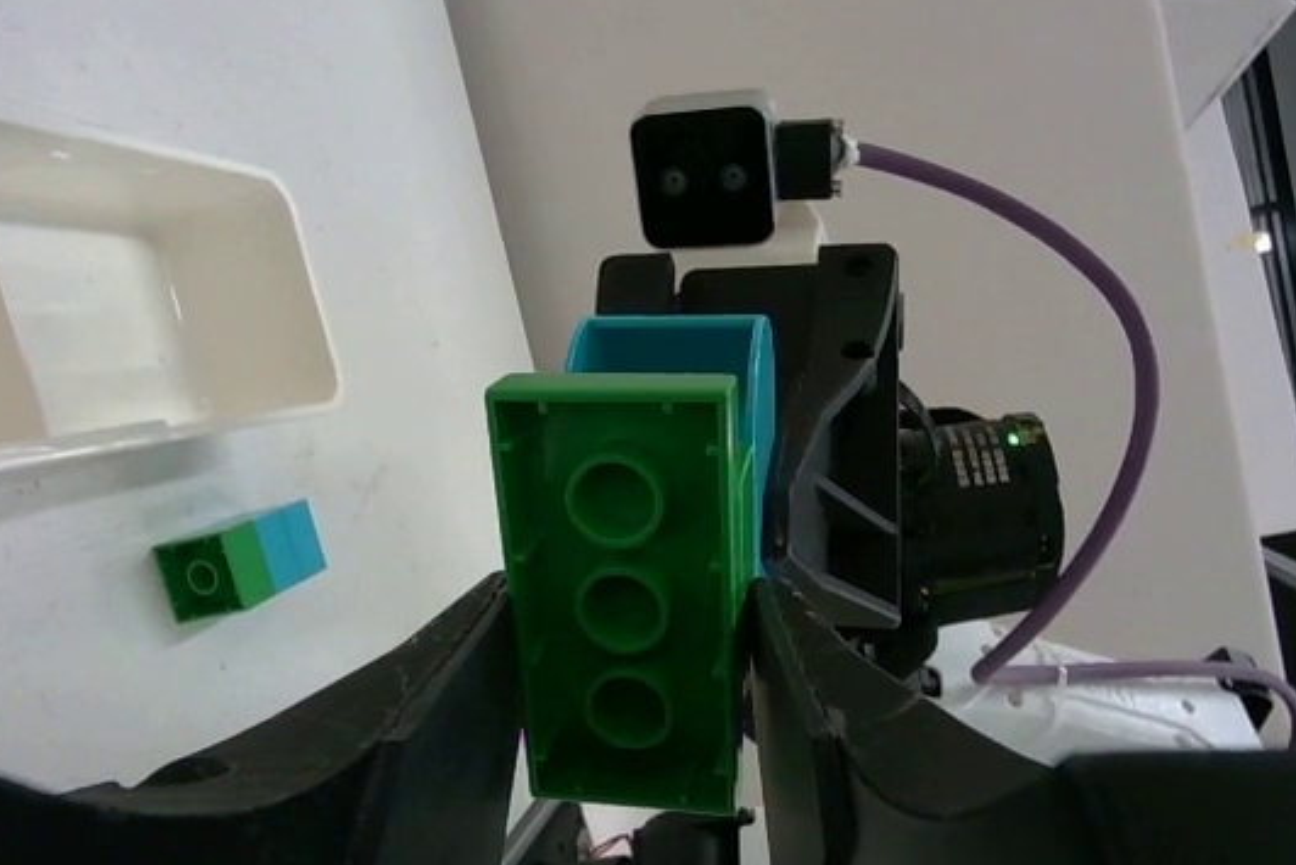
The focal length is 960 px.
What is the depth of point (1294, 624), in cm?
404.3
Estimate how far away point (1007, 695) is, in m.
0.39
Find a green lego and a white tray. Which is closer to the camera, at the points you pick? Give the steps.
Green lego: pixel (622, 469), depth ≈ 13.5 cm
White tray: pixel (113, 293), depth ≈ 35.9 cm
Depths: 13.5 < 35.9
Closer to the camera: green lego
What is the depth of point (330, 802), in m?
0.06
